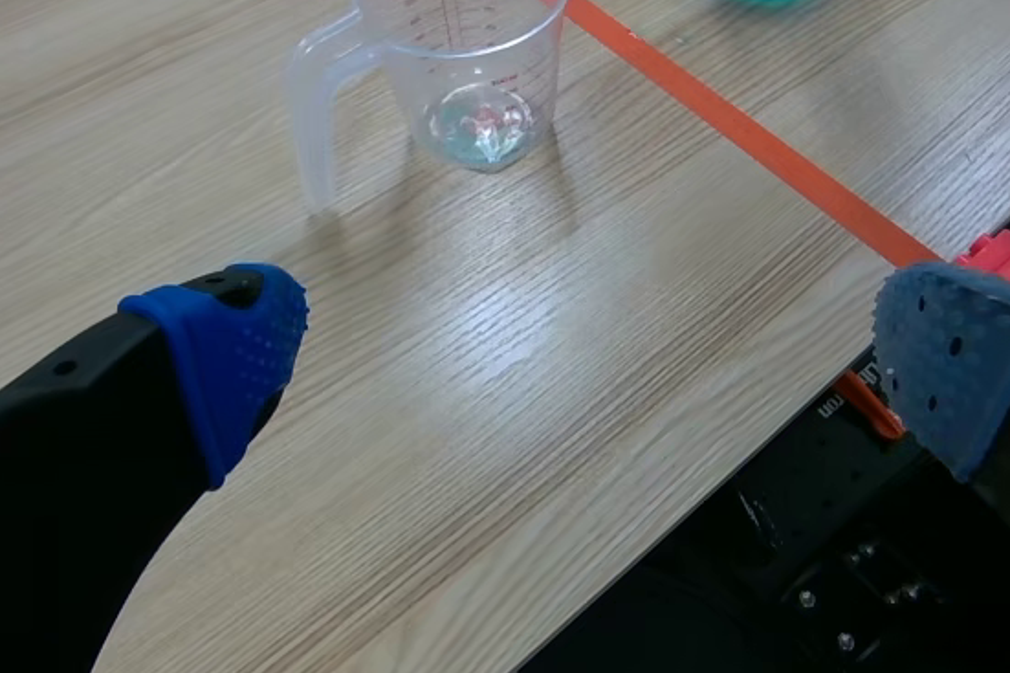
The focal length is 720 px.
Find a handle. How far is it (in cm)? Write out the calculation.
Pixel: (334, 54)
Edge pixels: (299, 170), (350, 13)
Size in the image = sqrt((350 - 299)**2 + (170 - 13)**2) = 165 px
Actual size ~ 7.5 cm
Distance = focal length * actual size / size in the image = 720 * 7.5 / 165 = 32.7 cm
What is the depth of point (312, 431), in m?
0.291
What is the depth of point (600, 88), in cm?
39.4
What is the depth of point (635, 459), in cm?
28.1
